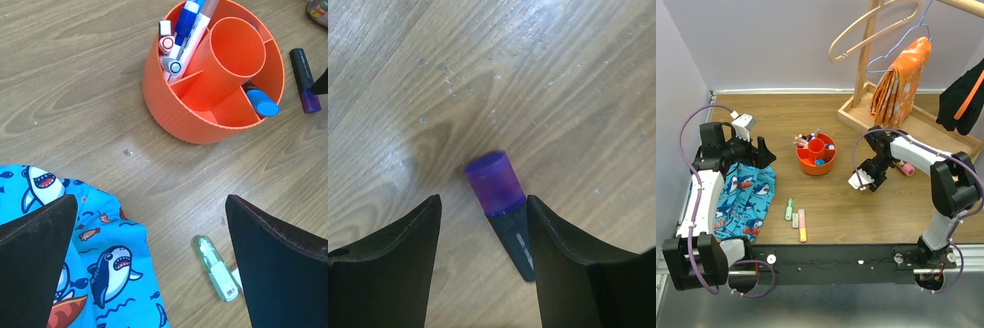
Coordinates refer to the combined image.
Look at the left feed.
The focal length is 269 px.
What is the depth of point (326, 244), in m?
0.080
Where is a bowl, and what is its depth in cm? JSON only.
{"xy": [173, 116], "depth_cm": 28.1}
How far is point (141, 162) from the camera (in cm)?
33.2
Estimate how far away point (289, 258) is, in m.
0.077
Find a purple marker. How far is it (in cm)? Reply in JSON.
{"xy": [303, 81], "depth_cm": 41.7}
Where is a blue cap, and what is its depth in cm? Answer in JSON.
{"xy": [263, 104], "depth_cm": 26.8}
